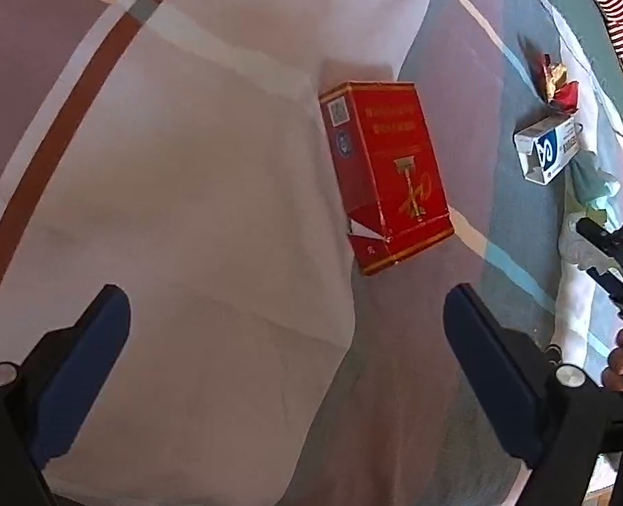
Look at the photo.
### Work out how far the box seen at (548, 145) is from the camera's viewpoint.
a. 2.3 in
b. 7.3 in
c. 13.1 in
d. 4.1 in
c.

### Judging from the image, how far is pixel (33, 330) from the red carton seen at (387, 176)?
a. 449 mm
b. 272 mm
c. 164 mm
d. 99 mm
c.

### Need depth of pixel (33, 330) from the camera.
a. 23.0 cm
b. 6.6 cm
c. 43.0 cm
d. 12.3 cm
d.

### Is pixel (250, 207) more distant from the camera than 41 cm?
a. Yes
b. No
b.

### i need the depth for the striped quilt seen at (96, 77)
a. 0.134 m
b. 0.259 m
a.

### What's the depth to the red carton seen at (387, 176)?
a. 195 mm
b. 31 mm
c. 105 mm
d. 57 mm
a.

